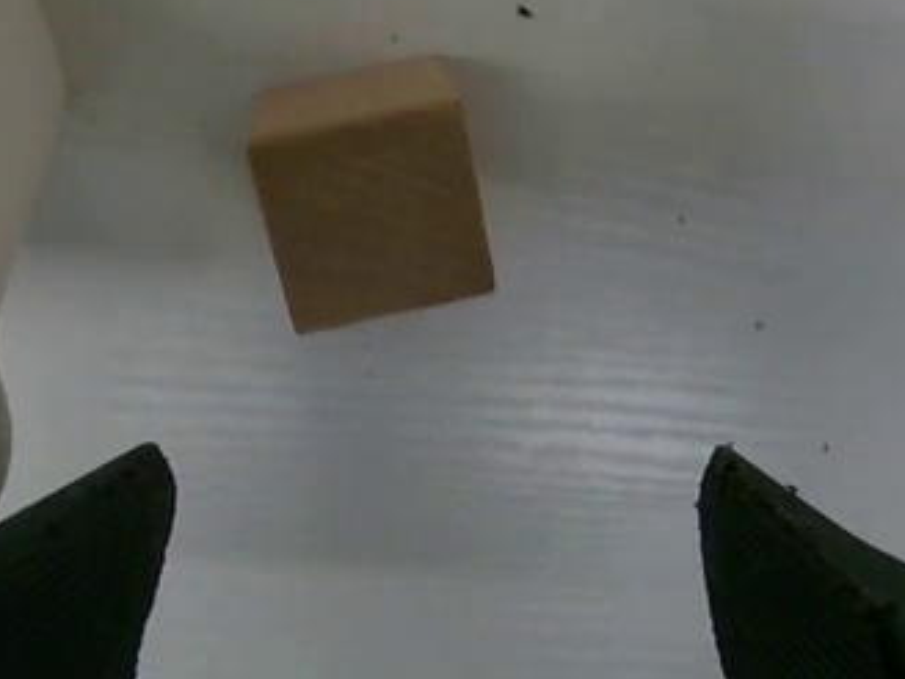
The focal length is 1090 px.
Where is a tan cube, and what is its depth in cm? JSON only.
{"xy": [365, 178], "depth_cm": 14.9}
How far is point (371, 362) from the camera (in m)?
0.19
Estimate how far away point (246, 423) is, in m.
0.19
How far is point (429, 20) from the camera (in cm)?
16.9
